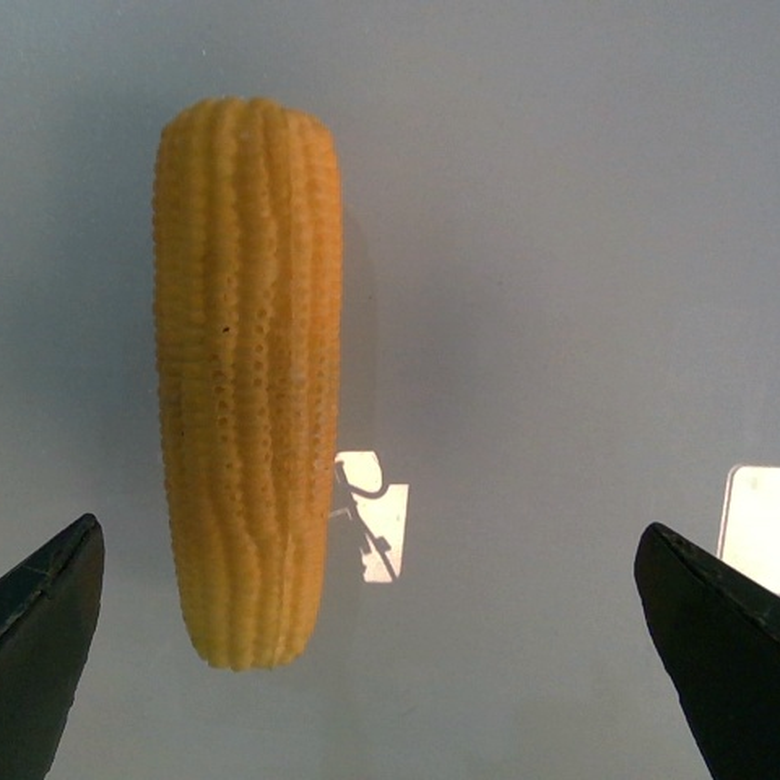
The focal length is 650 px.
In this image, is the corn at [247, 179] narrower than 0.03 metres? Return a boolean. false
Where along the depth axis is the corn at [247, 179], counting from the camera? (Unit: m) ~0.157 metres
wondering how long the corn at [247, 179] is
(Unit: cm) ~14.7 centimetres
